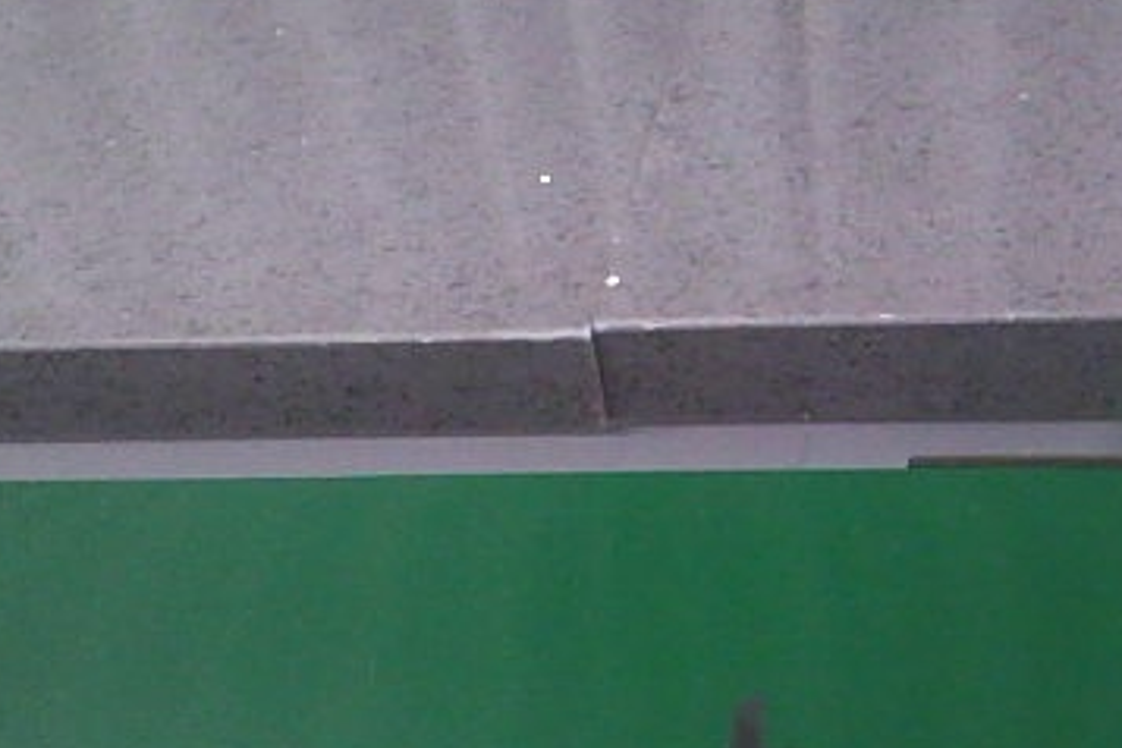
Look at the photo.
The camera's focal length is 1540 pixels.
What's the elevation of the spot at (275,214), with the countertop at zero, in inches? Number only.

0.0

